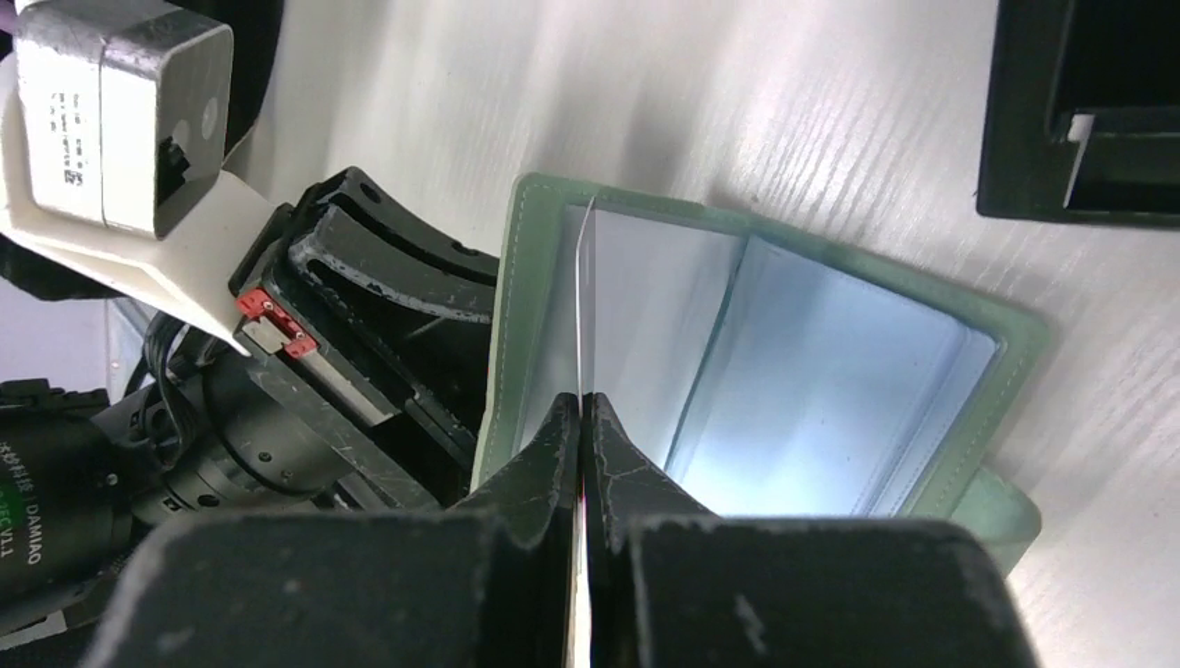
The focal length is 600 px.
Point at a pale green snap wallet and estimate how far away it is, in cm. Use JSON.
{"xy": [809, 375], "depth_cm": 18.2}
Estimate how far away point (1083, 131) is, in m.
0.103
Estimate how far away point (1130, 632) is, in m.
0.148
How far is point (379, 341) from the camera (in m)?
0.157
